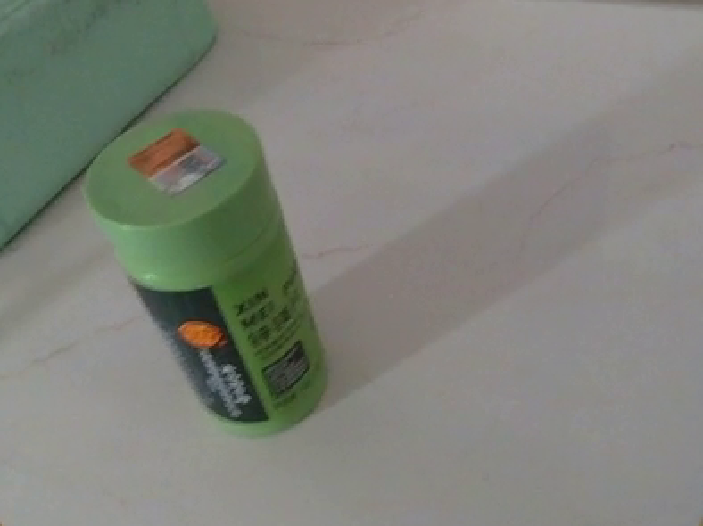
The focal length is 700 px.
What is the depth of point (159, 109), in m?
0.400
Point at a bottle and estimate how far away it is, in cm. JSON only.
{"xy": [182, 193], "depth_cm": 18.1}
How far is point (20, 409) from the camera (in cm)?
27.8
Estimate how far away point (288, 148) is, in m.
0.360
